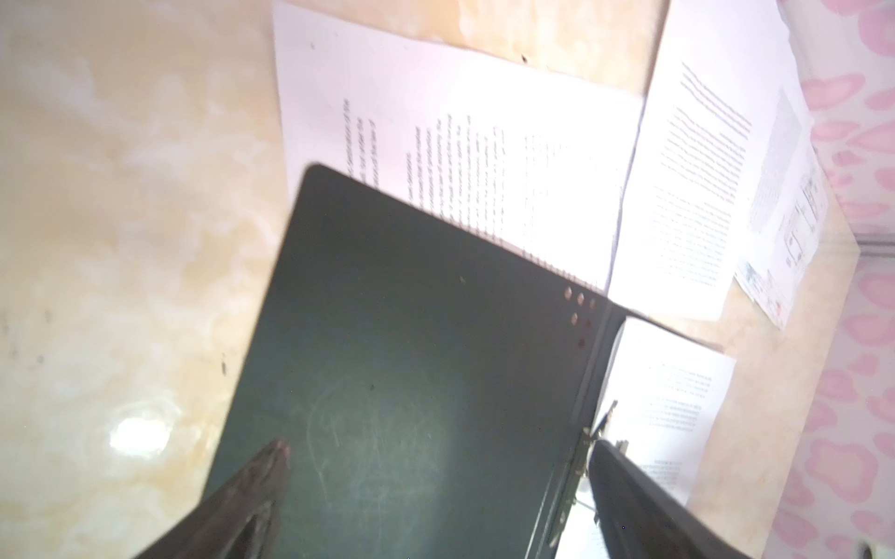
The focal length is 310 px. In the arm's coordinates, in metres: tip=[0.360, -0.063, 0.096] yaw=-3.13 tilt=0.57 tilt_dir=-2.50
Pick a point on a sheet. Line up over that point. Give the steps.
Sheet: at (495, 142)
Going straight down, the gripper lands at: (360, 357)
Error right in the image ≈ 0.087 m
Error up in the image ≈ 0.114 m
Image right, in the arm's axes = (cos(yaw), sin(yaw)) = (cos(-3.13), sin(-3.13)) = (-1.000, -0.012)
Image up, in the arm's axes = (-sin(yaw), cos(yaw)) = (0.012, -1.000)
Move = error right × image right + error up × image up = 0.087 × (-1.000, -0.012) + 0.114 × (0.012, -1.000) = (-0.086, -0.115) m
Goal = tip + move = (0.360, -0.063) + (-0.086, -0.115) = (0.274, -0.178) m
Distance to move = √((-0.086)² + (-0.115)²) = 0.144 m
Already lined up (within 0.02 m)? 0.144 ≥ 0.02, so no
